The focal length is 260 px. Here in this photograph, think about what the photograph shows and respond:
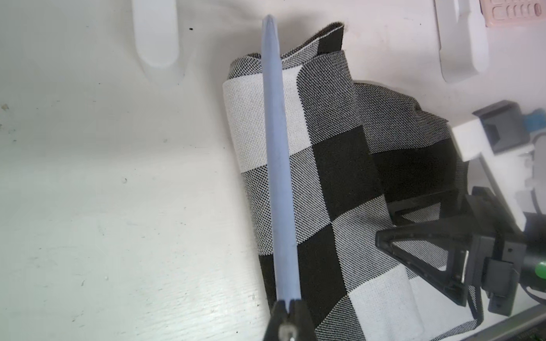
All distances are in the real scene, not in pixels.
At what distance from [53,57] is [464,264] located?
36.0 centimetres

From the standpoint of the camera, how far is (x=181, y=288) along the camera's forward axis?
0.246 metres

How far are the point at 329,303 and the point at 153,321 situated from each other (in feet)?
0.522

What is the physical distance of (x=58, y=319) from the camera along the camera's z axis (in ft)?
0.729

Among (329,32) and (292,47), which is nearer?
(329,32)

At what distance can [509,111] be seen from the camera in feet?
0.581

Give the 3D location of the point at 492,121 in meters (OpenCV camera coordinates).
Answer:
(0.162, -0.034, 0.180)

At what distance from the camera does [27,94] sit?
219 millimetres

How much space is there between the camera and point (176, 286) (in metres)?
0.245

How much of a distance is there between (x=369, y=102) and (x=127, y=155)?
0.246m

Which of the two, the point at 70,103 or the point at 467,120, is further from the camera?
the point at 70,103

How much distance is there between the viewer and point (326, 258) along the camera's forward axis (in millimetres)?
252

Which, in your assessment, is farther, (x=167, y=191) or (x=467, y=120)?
(x=167, y=191)

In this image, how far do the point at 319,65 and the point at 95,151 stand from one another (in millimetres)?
210

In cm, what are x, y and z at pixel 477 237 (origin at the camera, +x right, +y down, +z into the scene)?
(15.3, 4.7, 18.6)

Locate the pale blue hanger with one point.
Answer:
(277,175)

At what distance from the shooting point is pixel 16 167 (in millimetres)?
217

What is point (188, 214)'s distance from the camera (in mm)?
249
